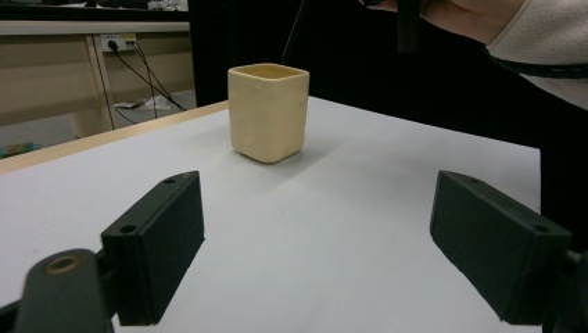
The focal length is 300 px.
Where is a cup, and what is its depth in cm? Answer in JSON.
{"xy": [268, 86], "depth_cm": 33.8}
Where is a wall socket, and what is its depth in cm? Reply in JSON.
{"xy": [124, 38], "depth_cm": 139.1}
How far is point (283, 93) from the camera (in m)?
0.349
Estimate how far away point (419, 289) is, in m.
0.234
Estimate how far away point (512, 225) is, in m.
0.073
